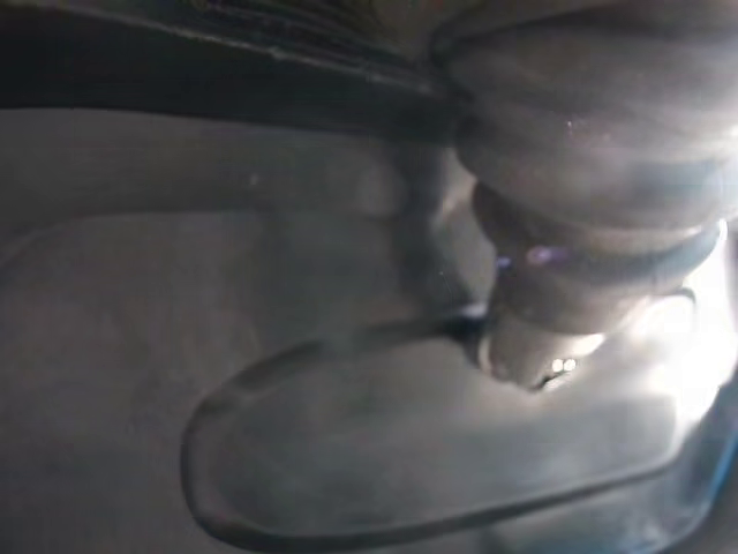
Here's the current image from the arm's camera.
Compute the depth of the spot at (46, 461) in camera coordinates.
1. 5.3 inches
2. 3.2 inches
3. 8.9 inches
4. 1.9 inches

2.

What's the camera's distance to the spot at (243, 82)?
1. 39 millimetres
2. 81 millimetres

2.

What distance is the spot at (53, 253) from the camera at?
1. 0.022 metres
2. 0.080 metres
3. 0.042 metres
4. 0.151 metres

2.

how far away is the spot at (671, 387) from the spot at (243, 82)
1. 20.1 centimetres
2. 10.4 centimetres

1.

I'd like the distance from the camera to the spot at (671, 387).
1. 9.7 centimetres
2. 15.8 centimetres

2.

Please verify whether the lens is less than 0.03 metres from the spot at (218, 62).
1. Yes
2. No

2.

